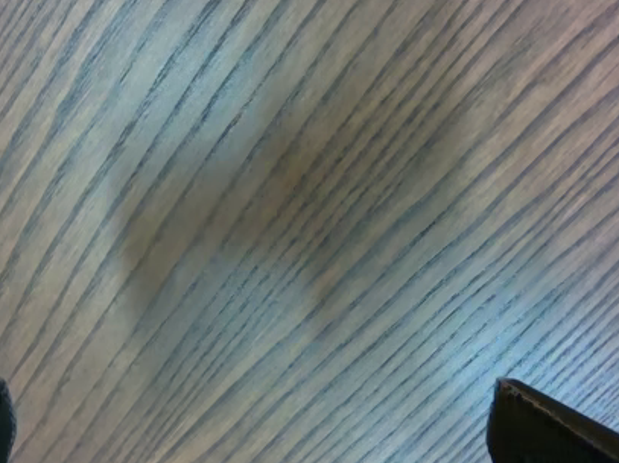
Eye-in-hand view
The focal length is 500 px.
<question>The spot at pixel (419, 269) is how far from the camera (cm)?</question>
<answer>18.7</answer>
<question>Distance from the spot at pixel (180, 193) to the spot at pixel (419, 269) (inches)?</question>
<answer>3.6</answer>
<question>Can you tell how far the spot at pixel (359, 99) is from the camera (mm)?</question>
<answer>172</answer>
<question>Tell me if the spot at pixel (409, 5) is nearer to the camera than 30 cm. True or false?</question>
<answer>true</answer>
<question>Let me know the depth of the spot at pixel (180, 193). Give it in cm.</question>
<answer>17.4</answer>
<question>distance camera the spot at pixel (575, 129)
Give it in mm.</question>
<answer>180</answer>
